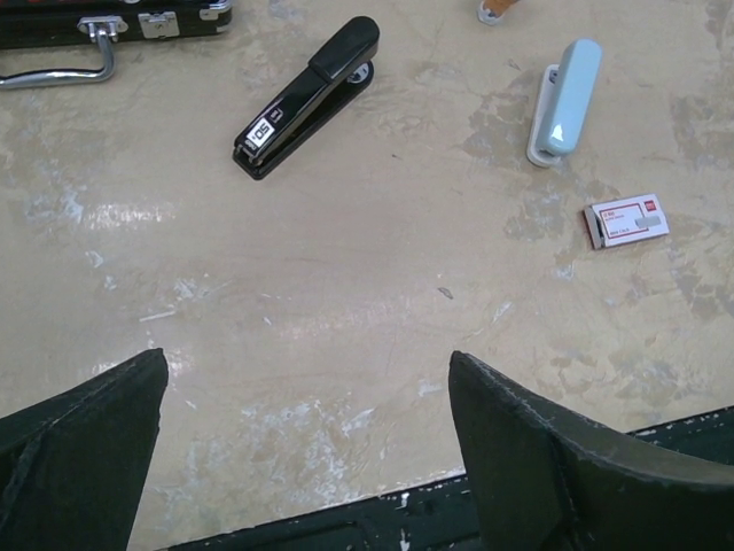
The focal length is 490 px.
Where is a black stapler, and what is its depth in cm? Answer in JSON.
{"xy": [335, 77], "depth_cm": 37.7}
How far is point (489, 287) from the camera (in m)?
0.41
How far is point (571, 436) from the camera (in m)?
0.08
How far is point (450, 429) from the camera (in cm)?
38.4
